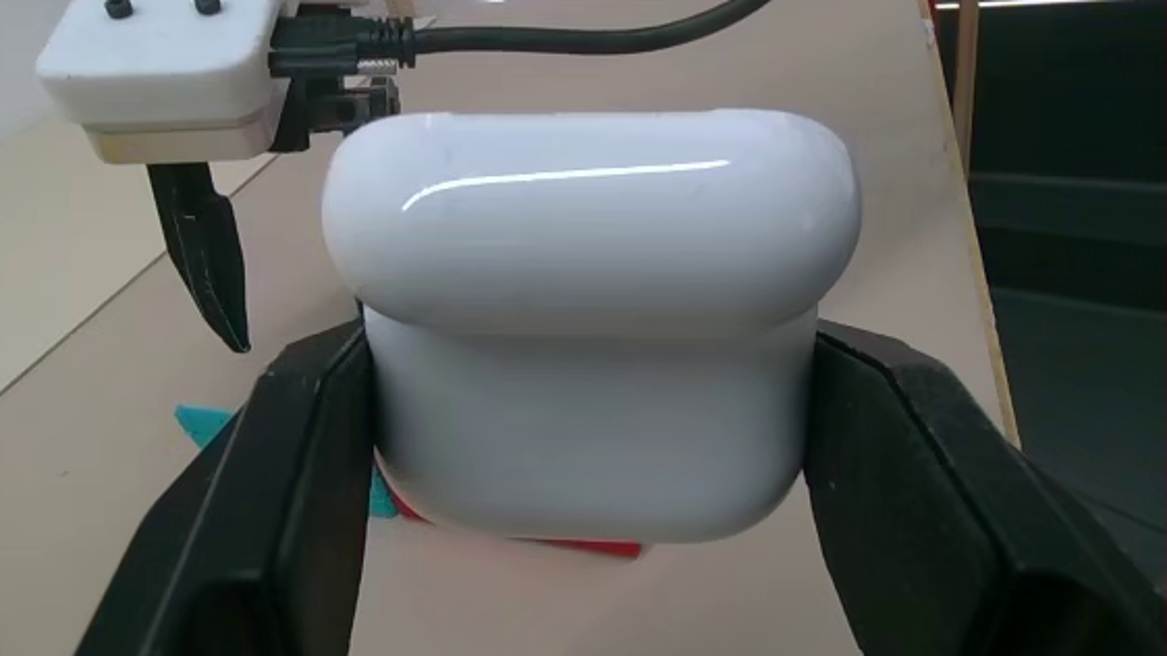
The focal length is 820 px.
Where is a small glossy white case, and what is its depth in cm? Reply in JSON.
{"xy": [592, 289], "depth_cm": 7.4}
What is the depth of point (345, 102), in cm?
22.7
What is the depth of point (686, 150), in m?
0.073
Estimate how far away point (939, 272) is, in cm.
26.1
